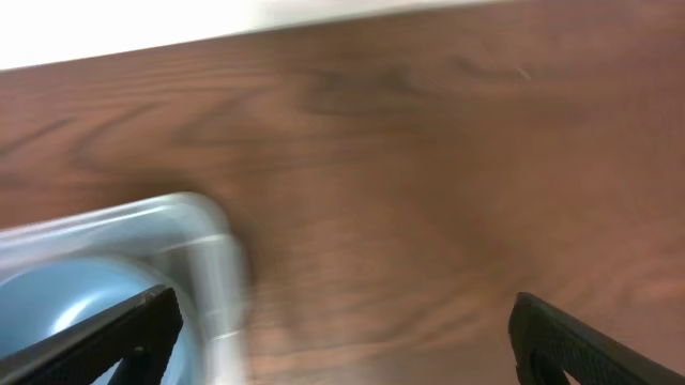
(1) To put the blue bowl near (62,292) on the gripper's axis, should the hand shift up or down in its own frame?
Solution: Down.
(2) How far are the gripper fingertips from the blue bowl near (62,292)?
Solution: 12.9 inches.
